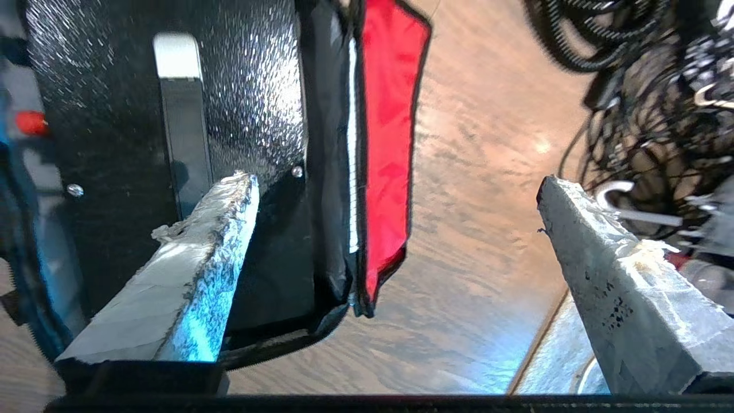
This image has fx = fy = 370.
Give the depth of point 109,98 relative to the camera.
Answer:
23.1 centimeters
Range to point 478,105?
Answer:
48.7 centimeters
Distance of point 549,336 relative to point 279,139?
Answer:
59.4 centimeters
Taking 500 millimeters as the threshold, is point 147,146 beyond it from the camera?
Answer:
no
